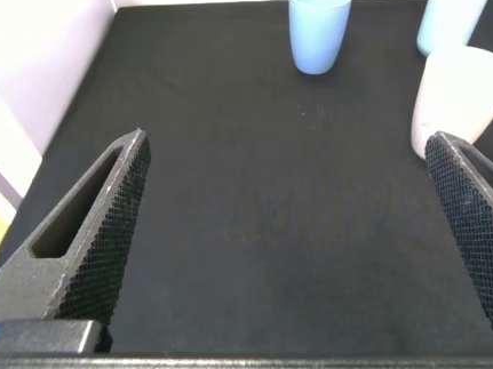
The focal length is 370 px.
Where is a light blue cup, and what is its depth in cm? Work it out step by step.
Pixel: (320, 43)
Edge pixels: (289, 29), (344, 29)
Span in pixels = 344 - 289 = 55 px
Real span ≈ 6.8 cm
Depth = focal length × real span / span in pixels = 370 × 6.8 / 55 = 45.7 cm
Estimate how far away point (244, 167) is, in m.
0.407
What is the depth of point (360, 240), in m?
0.339
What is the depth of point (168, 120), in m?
0.464
